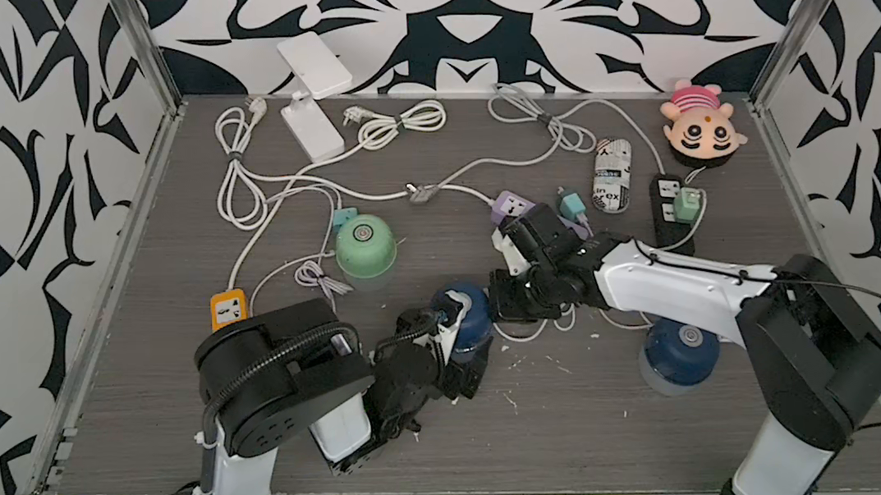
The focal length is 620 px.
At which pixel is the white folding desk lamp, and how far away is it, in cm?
(318, 75), 91.0 cm
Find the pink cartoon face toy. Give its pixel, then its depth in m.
(699, 130), 1.065 m
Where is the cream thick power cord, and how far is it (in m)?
(421, 193), 1.049 m
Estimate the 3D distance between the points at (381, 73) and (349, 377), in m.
0.79
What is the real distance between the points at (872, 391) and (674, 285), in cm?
16.4
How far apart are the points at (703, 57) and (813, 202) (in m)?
0.33
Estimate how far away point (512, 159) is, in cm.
111.6
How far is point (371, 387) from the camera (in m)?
0.53
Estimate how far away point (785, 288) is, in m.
0.52
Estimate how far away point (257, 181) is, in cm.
108.3
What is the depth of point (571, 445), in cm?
82.8
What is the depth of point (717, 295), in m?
0.53
